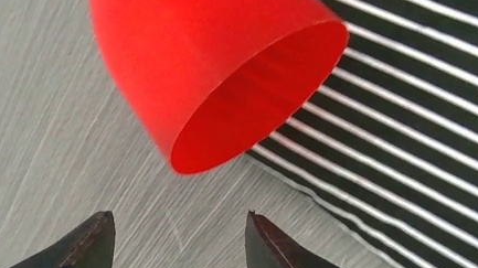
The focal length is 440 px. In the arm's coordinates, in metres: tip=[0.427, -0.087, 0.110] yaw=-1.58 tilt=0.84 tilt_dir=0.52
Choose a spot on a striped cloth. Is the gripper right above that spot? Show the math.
Striped cloth: at (417, 145)
Where the gripper would land: (271, 177)
Offset right in the picture ≈ 0.069 m
Offset up in the picture ≈ 0.023 m
Picture right, in the arm's axes = (cos(yaw), sin(yaw)) = (cos(-1.58), sin(-1.58)) = (-0.009, -1.000)
Picture up, in the arm's axes = (-sin(yaw), cos(yaw)) = (1.000, -0.009)
Move = offset right · picture right + offset up · picture up = 0.069 · (-0.009, -1.000) + 0.023 · (1.000, -0.009) = (0.022, -0.069) m
Target = tip + move = (0.427, -0.087) + (0.022, -0.069) = (0.449, -0.156) m
Length of the move = √(0.022² + (-0.069)²) = 0.072 m
Lined up (within 0.02 m)? 0.072 ≥ 0.02, so no
